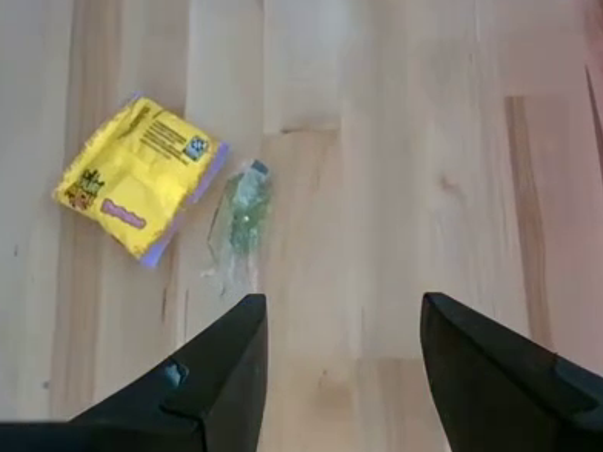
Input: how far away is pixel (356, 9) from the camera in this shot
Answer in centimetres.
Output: About 29.2 cm
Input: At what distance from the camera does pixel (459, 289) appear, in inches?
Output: About 9.8 in
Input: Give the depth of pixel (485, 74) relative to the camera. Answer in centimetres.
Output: About 27.1 cm
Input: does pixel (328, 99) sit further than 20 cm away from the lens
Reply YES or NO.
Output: YES
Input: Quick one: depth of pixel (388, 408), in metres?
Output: About 0.240 m
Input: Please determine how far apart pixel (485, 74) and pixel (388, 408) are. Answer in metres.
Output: About 0.183 m
